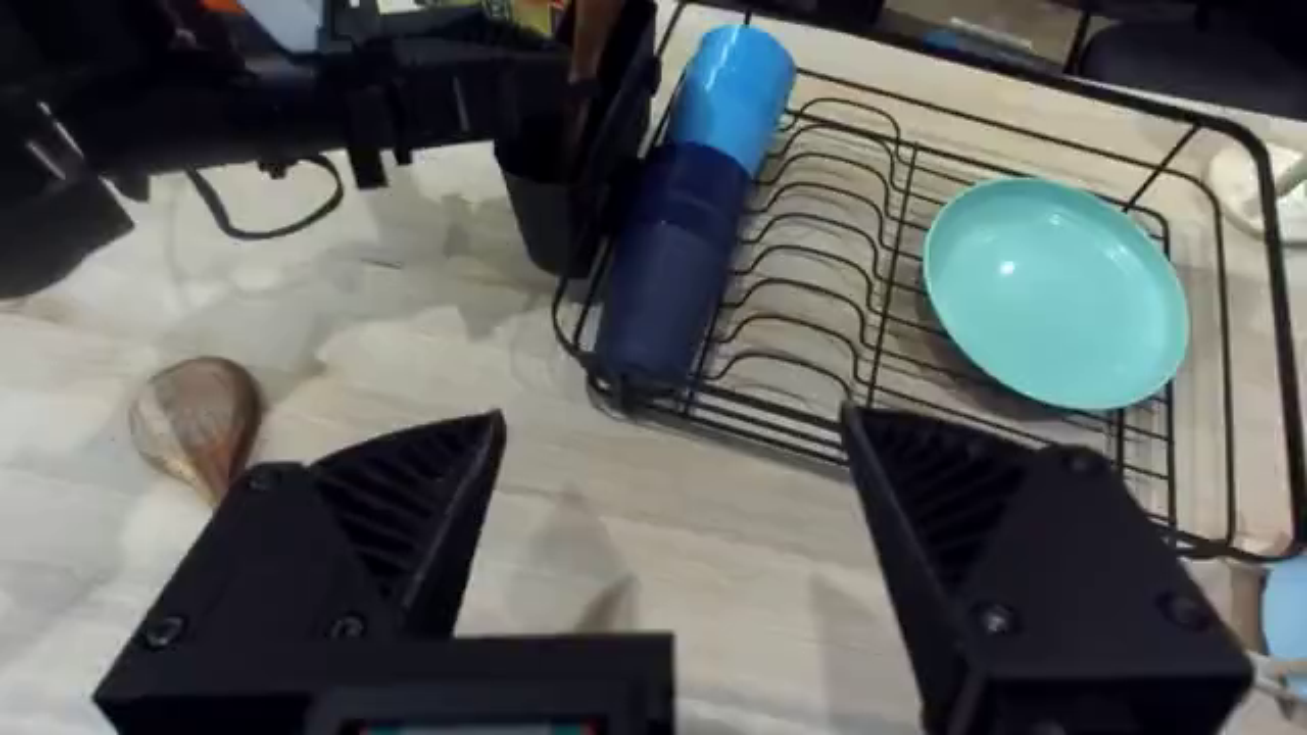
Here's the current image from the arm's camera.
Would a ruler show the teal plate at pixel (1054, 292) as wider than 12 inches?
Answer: no
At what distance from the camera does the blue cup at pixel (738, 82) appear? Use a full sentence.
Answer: The camera is separated from the blue cup at pixel (738, 82) by 48.2 centimeters.
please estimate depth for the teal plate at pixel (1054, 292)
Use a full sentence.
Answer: The teal plate at pixel (1054, 292) is at a depth of 51.3 centimeters.
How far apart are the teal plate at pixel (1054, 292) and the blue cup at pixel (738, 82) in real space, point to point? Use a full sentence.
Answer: distance from the teal plate at pixel (1054, 292) to the blue cup at pixel (738, 82) is roughly 26.0 centimeters
